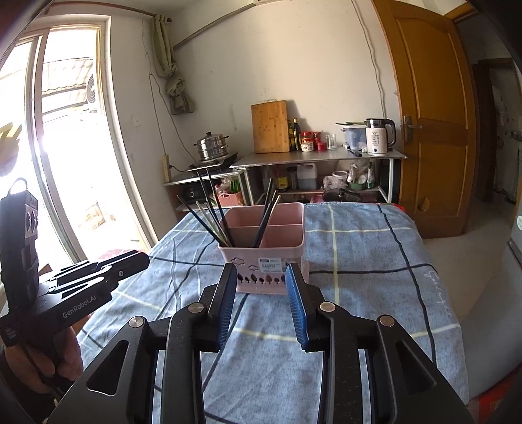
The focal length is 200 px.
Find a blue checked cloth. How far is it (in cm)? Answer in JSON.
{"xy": [367, 267], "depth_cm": 35.9}
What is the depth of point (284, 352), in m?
0.248
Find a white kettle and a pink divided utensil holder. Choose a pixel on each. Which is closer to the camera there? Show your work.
White kettle: at (377, 140), depth ≈ 101.0 cm
Pink divided utensil holder: at (261, 267), depth ≈ 33.9 cm
Compare the depths: 33.9 < 101.0
Answer: pink divided utensil holder
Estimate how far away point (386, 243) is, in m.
0.402
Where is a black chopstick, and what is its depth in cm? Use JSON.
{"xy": [212, 231], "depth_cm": 34.7}
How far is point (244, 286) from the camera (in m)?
0.376
